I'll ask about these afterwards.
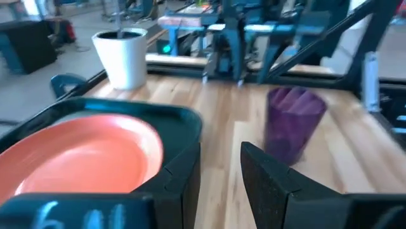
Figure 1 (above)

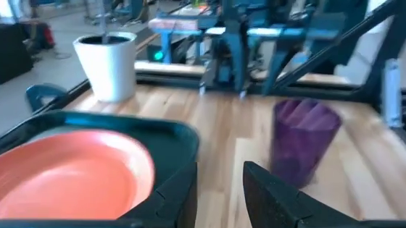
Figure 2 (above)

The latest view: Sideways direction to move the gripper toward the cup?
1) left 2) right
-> 2) right
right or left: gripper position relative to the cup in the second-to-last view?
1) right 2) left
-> 2) left
